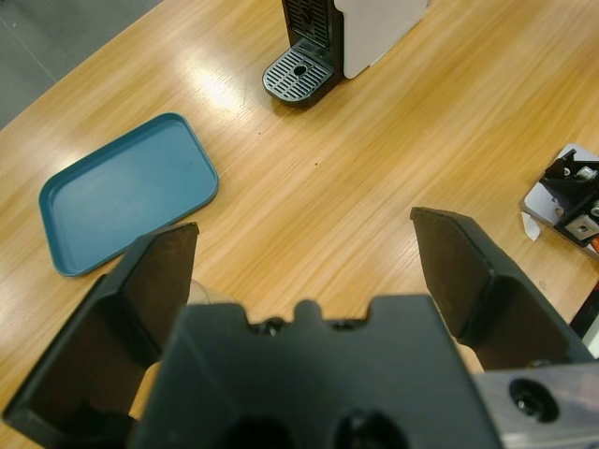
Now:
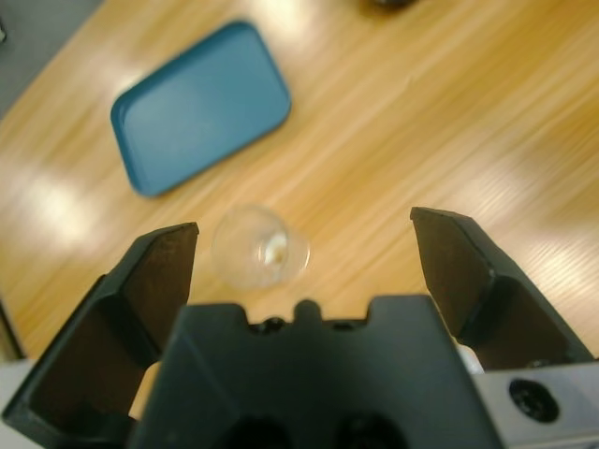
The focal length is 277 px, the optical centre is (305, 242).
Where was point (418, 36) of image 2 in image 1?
[319, 129]
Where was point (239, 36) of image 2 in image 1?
[169, 126]
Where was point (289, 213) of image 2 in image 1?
[219, 281]
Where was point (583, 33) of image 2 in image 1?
[443, 119]
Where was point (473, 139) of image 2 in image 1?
[369, 206]
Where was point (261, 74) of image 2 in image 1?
[190, 159]
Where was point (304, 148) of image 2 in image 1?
[231, 220]
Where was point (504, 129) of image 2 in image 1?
[391, 197]
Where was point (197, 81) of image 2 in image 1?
[129, 166]
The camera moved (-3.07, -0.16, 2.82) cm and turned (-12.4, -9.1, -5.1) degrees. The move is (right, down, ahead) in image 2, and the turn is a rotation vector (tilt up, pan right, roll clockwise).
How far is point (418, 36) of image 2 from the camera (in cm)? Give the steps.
In image 1: (319, 129)
Lens distortion: small
Corrected for the turn = (319, 129) rotated by (12.4, 9.1, 5.1) degrees = (383, 51)
Disparity in x = 383 - 418 = -35 px
Pixels from centre = 383 - 305 = 78 px
Depth = (focal length * move right - pixels from centre * move ahead) / disparity = (277 * (-3.07) - 78 * 2.82) / (-35) = (-850.39 - 219.96) / (-35) = -1070.35 / (-35) = 30.6 cm
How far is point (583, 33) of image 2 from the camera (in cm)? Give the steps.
In image 1: (443, 119)
Lens distortion: too large to triangulate
Estimated depth ~ 25.9 cm
